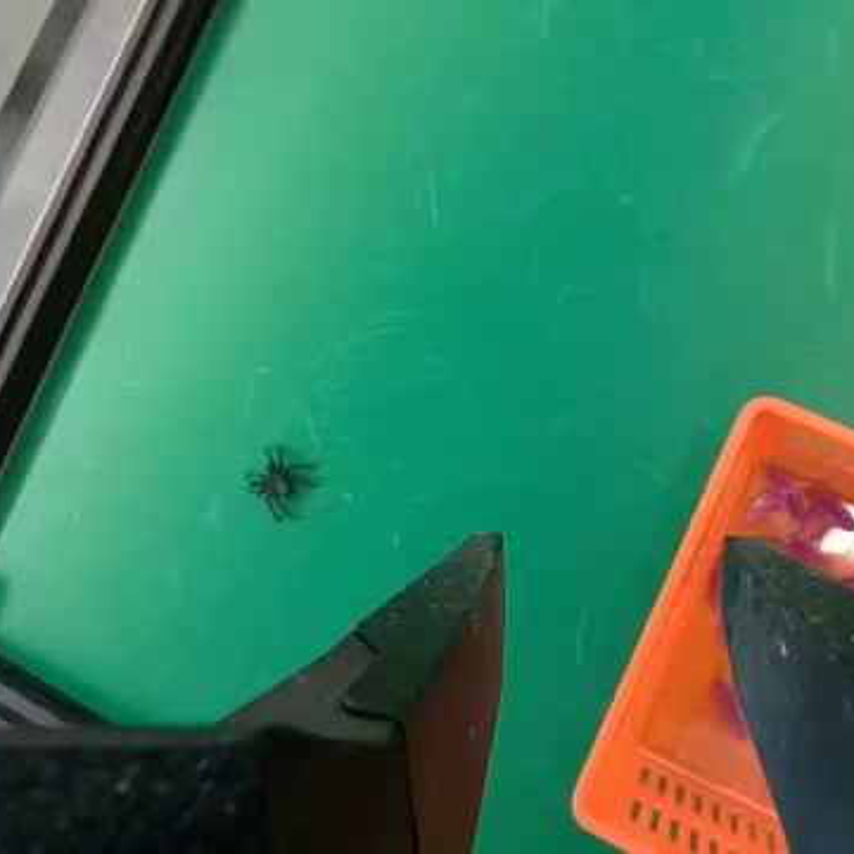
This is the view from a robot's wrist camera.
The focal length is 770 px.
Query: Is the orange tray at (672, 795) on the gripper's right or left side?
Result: Confirmed: right.
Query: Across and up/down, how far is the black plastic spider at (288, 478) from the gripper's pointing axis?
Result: The alignment correction needed for the black plastic spider at (288, 478) in the end effector's frame is 12.5 cm left and 7.9 cm down.
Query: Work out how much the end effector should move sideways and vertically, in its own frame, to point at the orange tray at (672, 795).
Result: To line the gripper up with the orange tray at (672, 795) in its own frame, it should move 3.6 cm right and 16.5 cm down.
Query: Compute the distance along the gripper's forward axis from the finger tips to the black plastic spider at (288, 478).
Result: I'd say 21.8 cm.
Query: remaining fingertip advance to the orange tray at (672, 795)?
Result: Approximately 12.2 cm.
